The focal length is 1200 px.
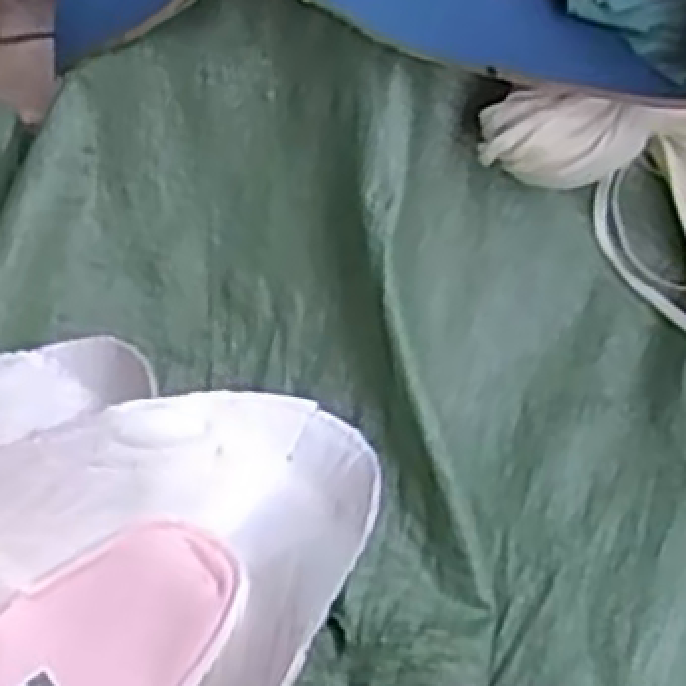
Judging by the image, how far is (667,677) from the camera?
0.77 meters

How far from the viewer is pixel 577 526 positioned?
825 millimetres

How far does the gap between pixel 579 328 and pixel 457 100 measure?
0.615 feet

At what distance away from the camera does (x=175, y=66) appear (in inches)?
34.60

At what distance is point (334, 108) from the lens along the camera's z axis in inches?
32.91

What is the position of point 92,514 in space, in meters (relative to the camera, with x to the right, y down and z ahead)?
(-0.108, 0.074, 0.515)

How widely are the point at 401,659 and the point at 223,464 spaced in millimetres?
296

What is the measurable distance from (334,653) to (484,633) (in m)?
0.10

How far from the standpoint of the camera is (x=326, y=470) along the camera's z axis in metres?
0.53

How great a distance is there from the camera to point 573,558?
0.82m

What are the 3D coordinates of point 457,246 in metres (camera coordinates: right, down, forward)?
(0.081, -0.069, 0.870)

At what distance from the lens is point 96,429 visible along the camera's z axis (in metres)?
0.51

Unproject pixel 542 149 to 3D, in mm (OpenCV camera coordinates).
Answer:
(123, -120, 757)

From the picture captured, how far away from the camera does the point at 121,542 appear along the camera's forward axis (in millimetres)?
511

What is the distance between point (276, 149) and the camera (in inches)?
34.06

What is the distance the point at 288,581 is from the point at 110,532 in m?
0.08

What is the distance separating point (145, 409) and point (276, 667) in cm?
12.4

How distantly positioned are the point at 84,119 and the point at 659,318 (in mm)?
446
